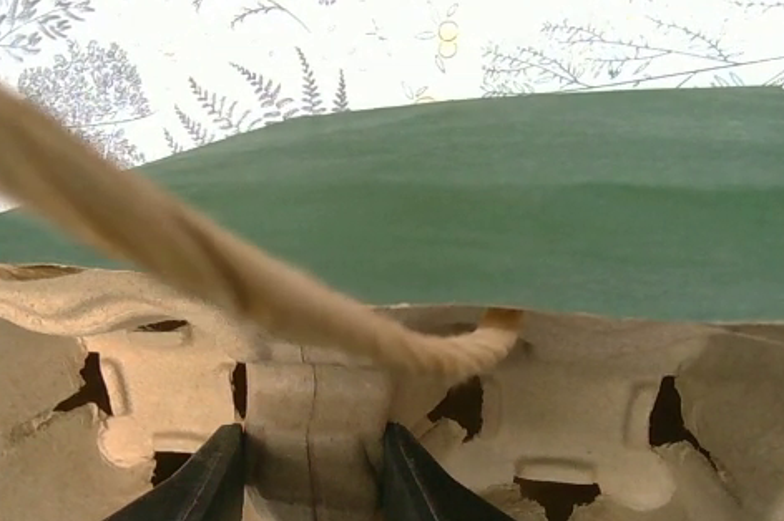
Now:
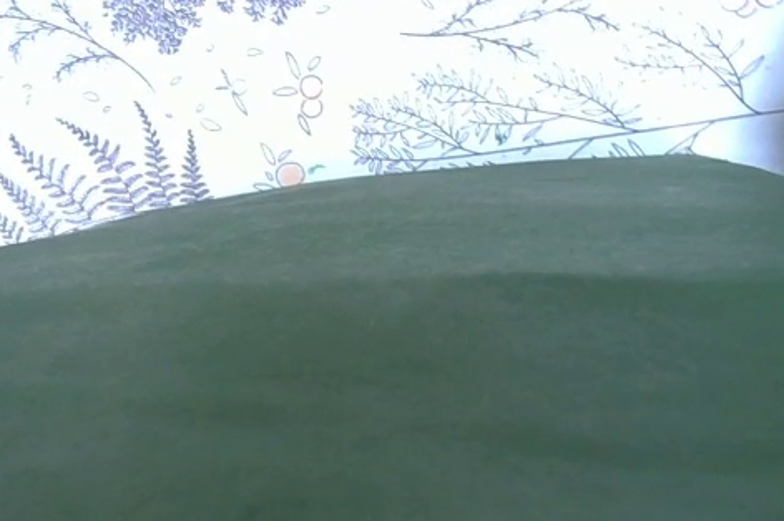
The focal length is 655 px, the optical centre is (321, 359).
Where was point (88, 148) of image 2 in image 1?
[254, 87]
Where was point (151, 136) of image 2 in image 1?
[308, 76]
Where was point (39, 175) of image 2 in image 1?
[211, 110]
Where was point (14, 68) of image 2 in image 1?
[196, 20]
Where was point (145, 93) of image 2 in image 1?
[305, 39]
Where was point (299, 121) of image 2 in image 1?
[436, 61]
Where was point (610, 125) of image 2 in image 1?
[714, 59]
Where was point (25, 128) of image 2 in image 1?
[202, 71]
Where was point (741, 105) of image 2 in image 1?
out of view
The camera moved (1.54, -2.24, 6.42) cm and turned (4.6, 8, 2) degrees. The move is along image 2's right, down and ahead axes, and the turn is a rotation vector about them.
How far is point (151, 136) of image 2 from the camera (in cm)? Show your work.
In image 1: (308, 76)
Lens distortion: small
Corrected for the turn = (308, 76) rotated by (-4.6, -8, -2) degrees = (209, 135)
Disparity in x = 209 − 151 = 58 px
Pixels from centre = 209 − 321 = -112 px
Depth = (focal length × move right − pixels from centre × move ahead) / disparity = (655 × 1.54 − (-112) × 6.42) / 58 = (1008.7 − (-719.04)) / 58 = 1727.74 / 58 = 29.8 cm
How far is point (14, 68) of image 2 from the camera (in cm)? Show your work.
In image 1: (196, 20)
Lens distortion: small
Corrected for the turn = (196, 20) rotated by (-4.6, -8, -2) degrees = (94, 79)
Disparity in x = 94 − 14 = 80 px
Pixels from centre = 94 − 321 = -227 px
Depth = (focal length × move right − pixels from centre × move ahead) / disparity = (655 × 1.54 − (-227) × 6.42) / 80 = (1008.7 − (-1457.34)) / 80 = 2466.04 / 80 = 30.8 cm
